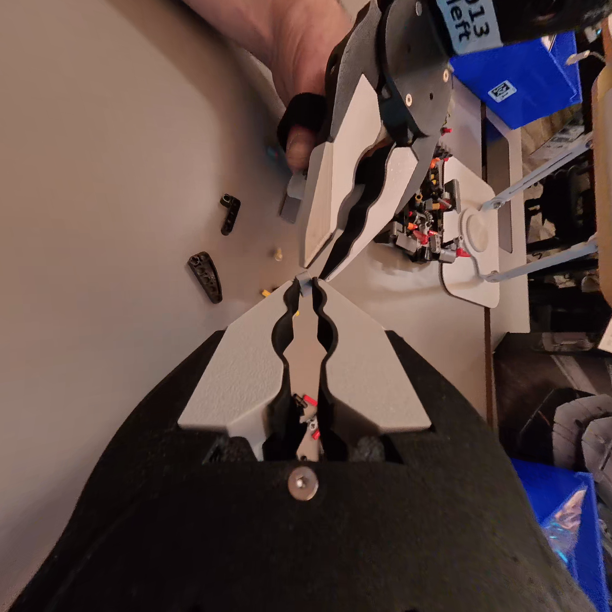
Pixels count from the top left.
Camera distance of the spot at pixel [574, 255]? In centimeters, please. Reply in plain English.
That's 29.7 cm.
depth from camera for the spot at pixel [533, 284]
In centimeters, please. Reply in plain English.
Somewhere near 159.3 cm.
Note to self: check how much farther the spot at pixel [593, 228] is from the camera than the spot at pixel [272, 35]. In centimeters, please. Reply in plain English.
It's 126.7 cm farther away.
Looking at this photo, what's the depth of the spot at pixel [262, 121]? In centimeters, please. Reply in plain English.
The depth is 24.0 cm.
Can you tell if the spot at pixel [294, 145] is closer to the camera than the spot at pixel [157, 559]?
no
Give the 3D distance separating the spot at pixel [272, 35] and the spot at pixel [593, 228]. In centimeters, please. Reply in plain English.
Roughly 209.5 cm in a straight line.
What's the straight distance from the spot at pixel [574, 255] over to the spot at pixel [262, 121]? In centimeters, please. Reply in plain English.
I get 37.5 cm.
Please estimate how far the spot at pixel [533, 284] lies from the spot at pixel [294, 145]. In centimeters, please. Reply in plain English.
roughly 201.1 cm
